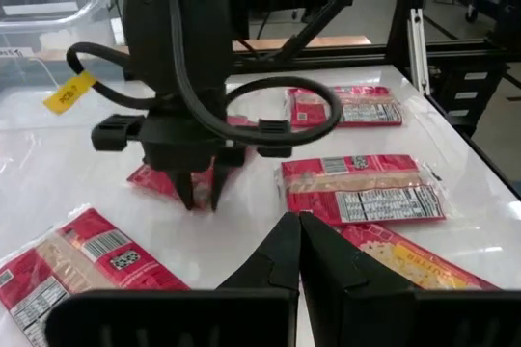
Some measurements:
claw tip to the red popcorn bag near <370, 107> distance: 398 millimetres
